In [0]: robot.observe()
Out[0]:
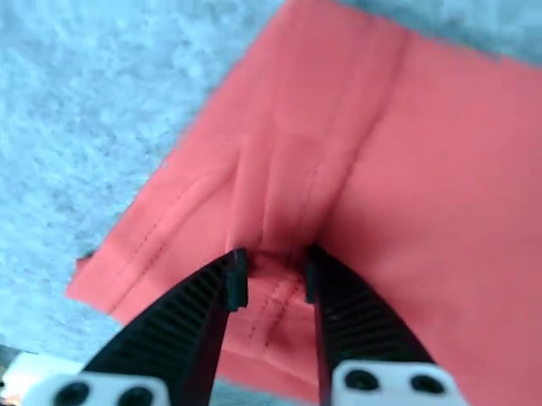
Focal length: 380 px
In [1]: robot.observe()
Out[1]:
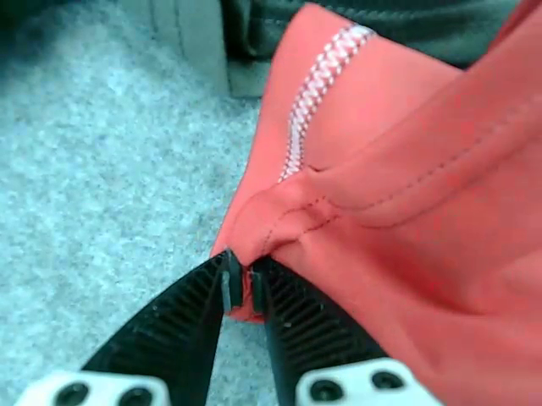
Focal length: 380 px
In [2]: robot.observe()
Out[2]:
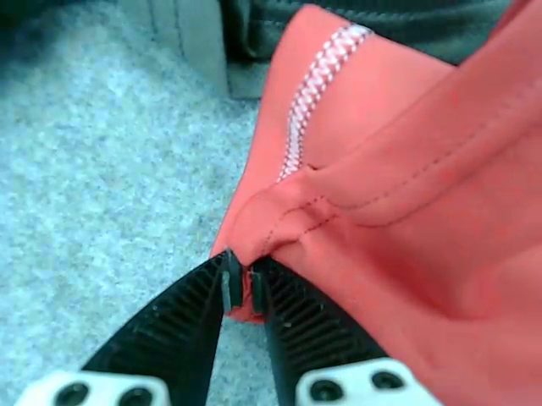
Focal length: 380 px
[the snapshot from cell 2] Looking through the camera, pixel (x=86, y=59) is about 0.108 metres away.
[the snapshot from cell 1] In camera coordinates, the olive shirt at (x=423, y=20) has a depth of 0.103 metres.
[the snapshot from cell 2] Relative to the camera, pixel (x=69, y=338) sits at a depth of 0.123 metres.
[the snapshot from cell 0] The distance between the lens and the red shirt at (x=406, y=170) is 0.099 metres.
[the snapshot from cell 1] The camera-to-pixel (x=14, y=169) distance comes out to 0.113 metres.
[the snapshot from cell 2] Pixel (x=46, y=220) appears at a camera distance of 0.116 metres.
